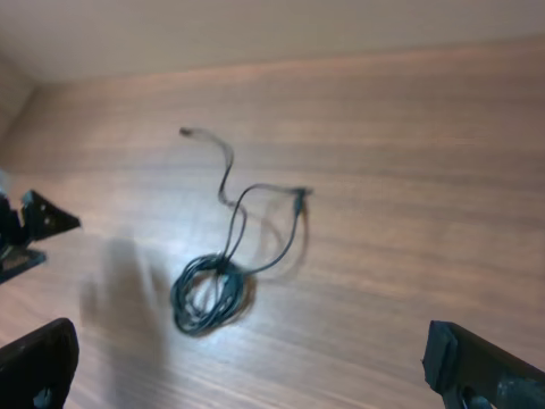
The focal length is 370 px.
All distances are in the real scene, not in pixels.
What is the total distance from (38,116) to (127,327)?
2.136 ft

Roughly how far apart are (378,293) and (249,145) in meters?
0.305

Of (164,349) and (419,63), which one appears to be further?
(419,63)

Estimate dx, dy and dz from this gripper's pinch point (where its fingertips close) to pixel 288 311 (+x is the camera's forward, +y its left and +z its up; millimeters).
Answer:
(357, -24, -97)

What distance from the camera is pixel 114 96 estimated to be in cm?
80.2

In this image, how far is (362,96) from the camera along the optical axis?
1.852 feet

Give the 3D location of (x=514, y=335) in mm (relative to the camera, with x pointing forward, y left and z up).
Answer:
(367, -237, -128)

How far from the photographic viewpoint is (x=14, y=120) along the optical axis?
2.993ft

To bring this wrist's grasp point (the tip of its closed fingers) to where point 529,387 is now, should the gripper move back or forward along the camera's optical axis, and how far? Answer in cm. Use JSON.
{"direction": "back", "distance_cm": 2.9}

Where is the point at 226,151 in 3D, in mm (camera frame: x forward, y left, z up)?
(609, 77, 87)

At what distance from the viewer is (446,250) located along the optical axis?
1.391ft

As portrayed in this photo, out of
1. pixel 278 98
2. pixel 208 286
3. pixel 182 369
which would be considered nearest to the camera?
pixel 182 369

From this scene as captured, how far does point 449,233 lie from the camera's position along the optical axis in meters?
0.431

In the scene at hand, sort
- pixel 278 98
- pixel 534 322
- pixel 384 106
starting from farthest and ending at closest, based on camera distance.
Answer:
pixel 278 98 > pixel 384 106 > pixel 534 322

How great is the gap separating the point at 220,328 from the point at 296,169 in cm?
24.5

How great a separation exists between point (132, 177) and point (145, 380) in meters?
0.346

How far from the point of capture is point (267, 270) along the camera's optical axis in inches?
19.16

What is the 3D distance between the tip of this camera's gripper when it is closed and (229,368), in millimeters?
389

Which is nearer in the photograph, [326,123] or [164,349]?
[164,349]

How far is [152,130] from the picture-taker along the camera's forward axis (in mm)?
700

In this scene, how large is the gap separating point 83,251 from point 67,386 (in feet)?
1.949

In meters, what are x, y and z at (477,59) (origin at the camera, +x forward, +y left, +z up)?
(0.526, -0.288, 0.204)

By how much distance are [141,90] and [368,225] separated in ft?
1.885

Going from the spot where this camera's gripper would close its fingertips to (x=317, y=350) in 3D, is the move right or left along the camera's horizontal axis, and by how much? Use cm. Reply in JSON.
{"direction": "right", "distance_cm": 5.5}

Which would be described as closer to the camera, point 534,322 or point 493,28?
point 534,322

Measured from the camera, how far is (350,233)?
1.547ft

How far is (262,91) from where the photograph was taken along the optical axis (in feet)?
2.117
